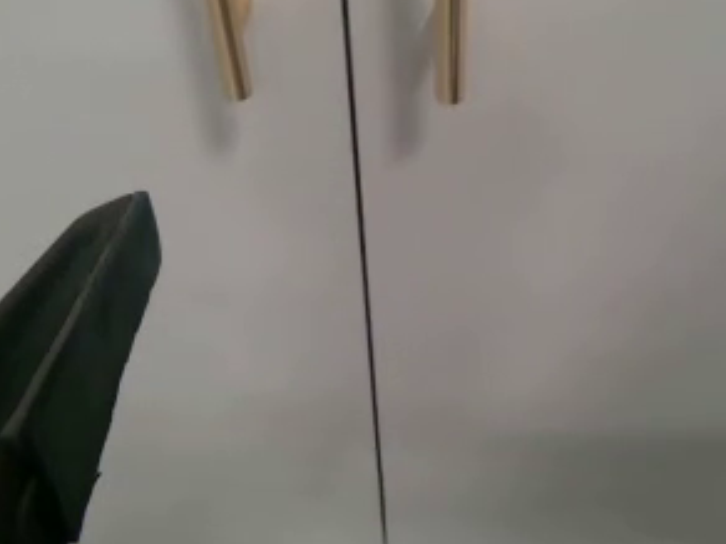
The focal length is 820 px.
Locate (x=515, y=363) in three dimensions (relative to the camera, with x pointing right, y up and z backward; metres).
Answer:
(0.082, -0.049, -0.427)

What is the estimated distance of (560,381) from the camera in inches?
17.21

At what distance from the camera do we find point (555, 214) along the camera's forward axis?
347mm

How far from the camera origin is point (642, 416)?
0.461m

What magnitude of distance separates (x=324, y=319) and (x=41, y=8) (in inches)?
7.53

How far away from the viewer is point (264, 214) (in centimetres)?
35.6

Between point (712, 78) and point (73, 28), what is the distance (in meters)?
0.235

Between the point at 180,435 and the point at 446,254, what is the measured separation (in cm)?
22.4

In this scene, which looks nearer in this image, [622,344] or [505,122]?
[505,122]

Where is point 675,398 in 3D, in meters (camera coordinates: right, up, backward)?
(0.176, -0.072, -0.447)

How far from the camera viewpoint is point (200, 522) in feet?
1.919

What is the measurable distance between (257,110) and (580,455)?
12.21 inches

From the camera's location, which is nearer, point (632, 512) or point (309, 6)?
point (309, 6)

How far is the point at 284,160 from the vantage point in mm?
333

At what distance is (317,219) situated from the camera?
0.356 m

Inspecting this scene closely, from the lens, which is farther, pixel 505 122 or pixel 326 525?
pixel 326 525

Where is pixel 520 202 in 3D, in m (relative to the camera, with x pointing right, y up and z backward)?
(0.068, 0.030, -0.343)

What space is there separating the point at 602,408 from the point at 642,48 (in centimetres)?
23.7

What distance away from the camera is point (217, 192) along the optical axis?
34.7 centimetres

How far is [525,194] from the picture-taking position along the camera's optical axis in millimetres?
339

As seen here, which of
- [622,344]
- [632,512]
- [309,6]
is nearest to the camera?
[309,6]

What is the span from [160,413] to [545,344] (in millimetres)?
227

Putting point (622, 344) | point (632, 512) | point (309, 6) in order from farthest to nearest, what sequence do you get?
point (632, 512)
point (622, 344)
point (309, 6)
